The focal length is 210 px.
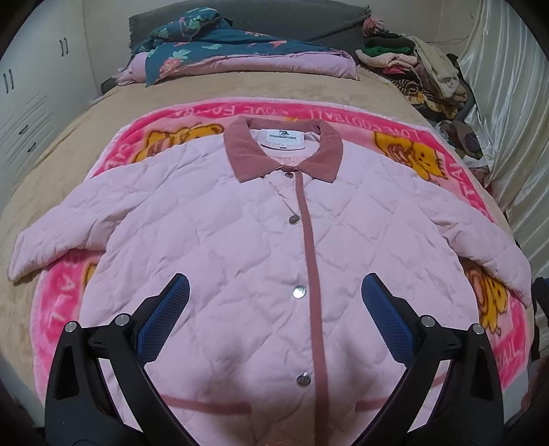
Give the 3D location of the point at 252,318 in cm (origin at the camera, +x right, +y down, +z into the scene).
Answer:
(-2.2, 10.2, 19.6)

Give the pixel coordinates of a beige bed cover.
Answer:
[51, 165]

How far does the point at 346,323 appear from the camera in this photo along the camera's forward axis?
192mm

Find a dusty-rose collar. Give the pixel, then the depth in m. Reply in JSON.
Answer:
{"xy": [281, 151], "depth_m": 0.392}

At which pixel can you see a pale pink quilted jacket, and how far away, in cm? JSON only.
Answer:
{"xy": [239, 246], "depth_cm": 25.0}

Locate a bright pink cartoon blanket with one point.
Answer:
(456, 178)

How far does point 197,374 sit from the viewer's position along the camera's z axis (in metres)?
0.15

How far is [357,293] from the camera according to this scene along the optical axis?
215mm

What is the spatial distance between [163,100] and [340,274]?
35.48 inches

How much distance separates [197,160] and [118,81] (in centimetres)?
159.6

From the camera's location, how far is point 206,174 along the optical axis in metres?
0.34

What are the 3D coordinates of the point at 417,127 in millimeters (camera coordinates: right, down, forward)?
(520, -329, 581)

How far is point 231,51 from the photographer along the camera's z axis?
34.49 inches

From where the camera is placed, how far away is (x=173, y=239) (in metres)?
0.25

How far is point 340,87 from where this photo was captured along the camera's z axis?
79.6cm

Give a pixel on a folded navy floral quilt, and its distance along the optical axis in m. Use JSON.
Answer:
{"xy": [212, 50], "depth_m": 0.855}

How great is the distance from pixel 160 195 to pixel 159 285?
0.499 ft

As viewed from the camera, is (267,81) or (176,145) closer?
(176,145)

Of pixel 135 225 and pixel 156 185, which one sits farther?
pixel 156 185

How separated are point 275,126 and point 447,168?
1.606 ft

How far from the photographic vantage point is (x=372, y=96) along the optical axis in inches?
30.04

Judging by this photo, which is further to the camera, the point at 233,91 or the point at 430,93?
the point at 430,93
